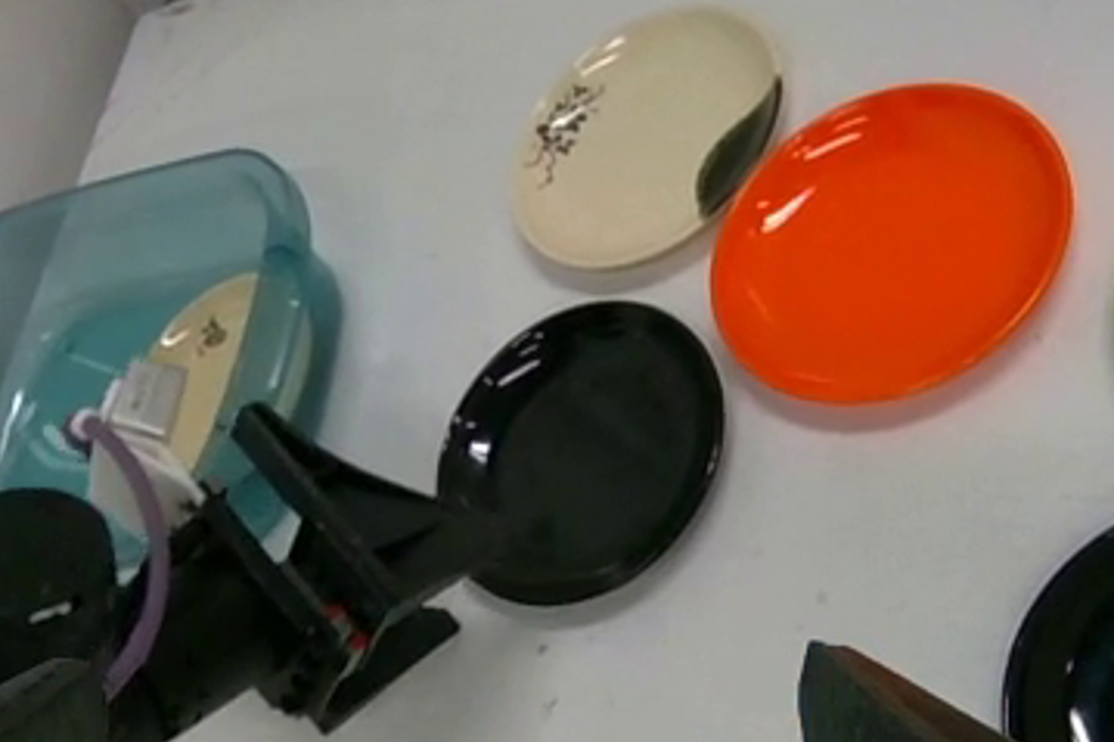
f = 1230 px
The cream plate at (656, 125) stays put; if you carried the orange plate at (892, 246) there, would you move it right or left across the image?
left
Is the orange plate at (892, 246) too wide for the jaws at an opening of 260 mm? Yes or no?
no
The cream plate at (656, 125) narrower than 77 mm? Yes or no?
no
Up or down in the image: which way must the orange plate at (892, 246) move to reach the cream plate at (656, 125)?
up
